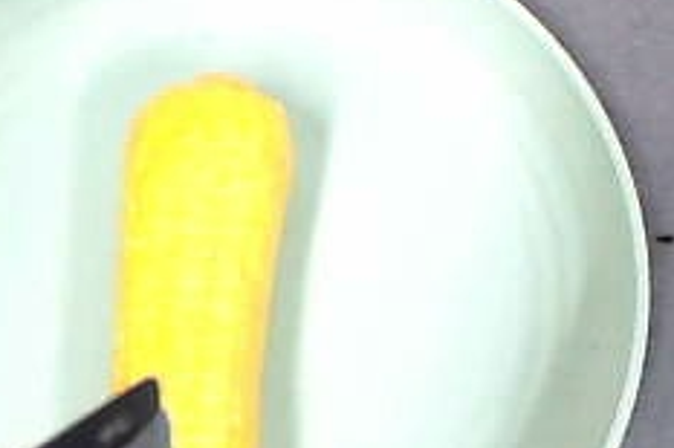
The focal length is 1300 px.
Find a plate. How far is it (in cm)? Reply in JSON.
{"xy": [455, 310], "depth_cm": 33.4}
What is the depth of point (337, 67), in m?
0.351
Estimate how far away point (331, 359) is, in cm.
32.8
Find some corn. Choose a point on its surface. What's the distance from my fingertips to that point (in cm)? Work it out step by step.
Where the fingertips would meet: pixel (447, 412), depth ≈ 13.4 cm
Corn: pixel (209, 342), depth ≈ 29.0 cm
Ahead = object depth - fingertip depth = 29.0 - 13.4 = 15.6 cm
Right of the fingertips ≈ -5.3 cm
Down from the fingertips ≈ 1.5 cm
Straight-line distance = √(ahead² + right² + down²) = √(15.6² + (-5.3)² + 1.5²) = 16.5 cm
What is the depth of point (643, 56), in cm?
37.0
